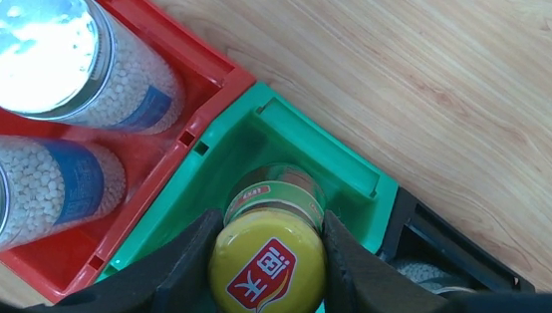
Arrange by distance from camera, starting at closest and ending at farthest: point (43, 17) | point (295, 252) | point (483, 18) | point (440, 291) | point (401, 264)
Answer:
point (295, 252) → point (43, 17) → point (440, 291) → point (401, 264) → point (483, 18)

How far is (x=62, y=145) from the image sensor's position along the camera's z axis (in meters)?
0.257

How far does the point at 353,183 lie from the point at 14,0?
204 mm

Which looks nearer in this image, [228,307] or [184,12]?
[228,307]

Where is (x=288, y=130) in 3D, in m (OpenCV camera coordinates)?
(0.009, -0.017, 0.284)

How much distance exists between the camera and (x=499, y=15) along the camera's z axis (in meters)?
0.322

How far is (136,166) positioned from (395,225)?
192mm

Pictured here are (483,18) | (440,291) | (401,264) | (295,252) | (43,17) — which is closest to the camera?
(295,252)

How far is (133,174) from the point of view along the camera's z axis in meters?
0.324

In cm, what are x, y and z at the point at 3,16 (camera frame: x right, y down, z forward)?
(-10.8, -5.6, 17.3)

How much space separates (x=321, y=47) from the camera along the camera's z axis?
324 mm

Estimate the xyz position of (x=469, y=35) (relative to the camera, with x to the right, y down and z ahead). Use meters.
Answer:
(0.148, -0.092, 0.322)

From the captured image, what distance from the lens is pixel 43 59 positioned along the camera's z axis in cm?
17.4

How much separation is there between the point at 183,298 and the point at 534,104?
1.061ft

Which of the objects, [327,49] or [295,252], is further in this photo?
[327,49]

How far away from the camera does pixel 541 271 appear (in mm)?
322

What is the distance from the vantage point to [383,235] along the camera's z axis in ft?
0.825

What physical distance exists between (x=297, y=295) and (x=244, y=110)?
174mm

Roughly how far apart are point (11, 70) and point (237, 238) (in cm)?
12.7

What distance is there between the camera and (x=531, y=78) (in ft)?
1.055

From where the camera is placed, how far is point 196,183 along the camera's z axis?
0.898 ft

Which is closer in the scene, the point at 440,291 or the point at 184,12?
the point at 440,291

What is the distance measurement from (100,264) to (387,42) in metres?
0.250
